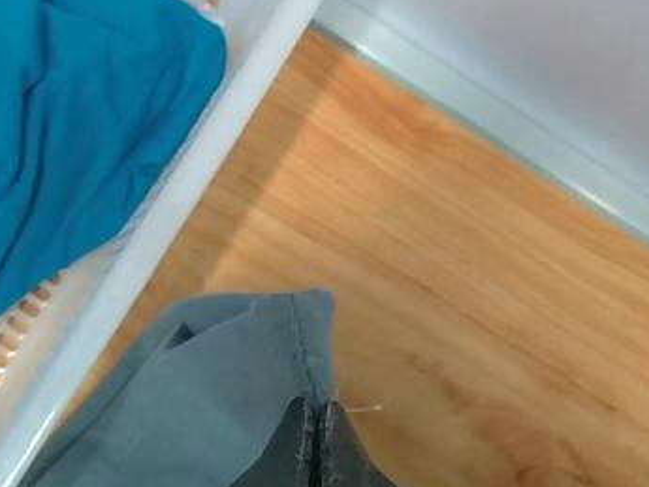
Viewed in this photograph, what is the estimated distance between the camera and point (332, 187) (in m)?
0.407

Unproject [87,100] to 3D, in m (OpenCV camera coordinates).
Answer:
(-0.108, -0.065, 0.344)

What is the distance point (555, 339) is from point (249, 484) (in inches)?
13.41

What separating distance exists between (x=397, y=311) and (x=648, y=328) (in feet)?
0.490

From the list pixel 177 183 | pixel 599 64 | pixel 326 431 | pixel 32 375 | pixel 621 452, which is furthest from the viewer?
pixel 621 452

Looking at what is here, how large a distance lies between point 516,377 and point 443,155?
131mm

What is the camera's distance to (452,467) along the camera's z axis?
383 mm

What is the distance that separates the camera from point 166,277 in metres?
0.381

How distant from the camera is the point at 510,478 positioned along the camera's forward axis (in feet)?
1.268

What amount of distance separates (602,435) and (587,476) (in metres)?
0.025

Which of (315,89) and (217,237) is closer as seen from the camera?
(217,237)

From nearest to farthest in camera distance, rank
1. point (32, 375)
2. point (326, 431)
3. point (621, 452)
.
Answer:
point (326, 431) → point (32, 375) → point (621, 452)

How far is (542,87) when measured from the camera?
16.27 inches

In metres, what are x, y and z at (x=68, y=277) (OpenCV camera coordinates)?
(-0.128, 0.017, 0.366)

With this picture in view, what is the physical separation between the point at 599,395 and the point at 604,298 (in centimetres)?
5.6

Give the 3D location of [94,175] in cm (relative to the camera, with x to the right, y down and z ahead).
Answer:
(-11.2, -3.2, 36.2)

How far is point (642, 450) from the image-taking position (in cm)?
40.3

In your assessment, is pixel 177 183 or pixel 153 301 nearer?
pixel 177 183

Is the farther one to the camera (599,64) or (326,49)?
(326,49)

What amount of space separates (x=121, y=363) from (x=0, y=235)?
8.2 centimetres

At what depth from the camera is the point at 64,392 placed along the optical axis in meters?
0.260

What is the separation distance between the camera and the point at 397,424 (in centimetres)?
38.3

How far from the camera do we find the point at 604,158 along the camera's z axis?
0.437m
